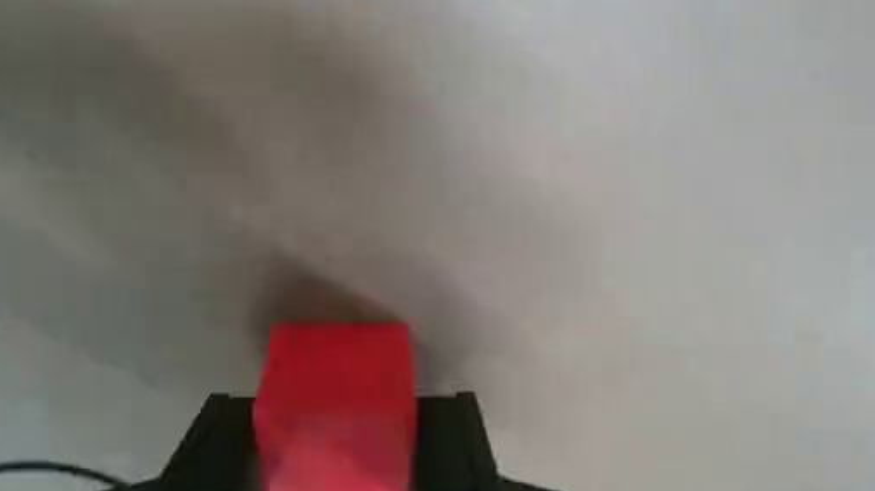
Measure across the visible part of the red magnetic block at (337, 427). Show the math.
Actual size ~ 3.0 cm
Endpoints: (256, 427), (414, 427)
Apparent size = 414 - 256 = 158 px
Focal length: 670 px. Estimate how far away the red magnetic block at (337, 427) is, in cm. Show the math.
Depth = focal length * actual size / apparent size = 670 * 3.0 / 158 = 12.7 cm
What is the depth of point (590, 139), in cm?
15.8
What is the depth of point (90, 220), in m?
0.16
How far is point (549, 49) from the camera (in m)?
0.15
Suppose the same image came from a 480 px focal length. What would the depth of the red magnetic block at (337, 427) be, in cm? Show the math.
Depth = focal length * actual size / apparent size = 480 * 3.0 / 158 = 9.1 cm
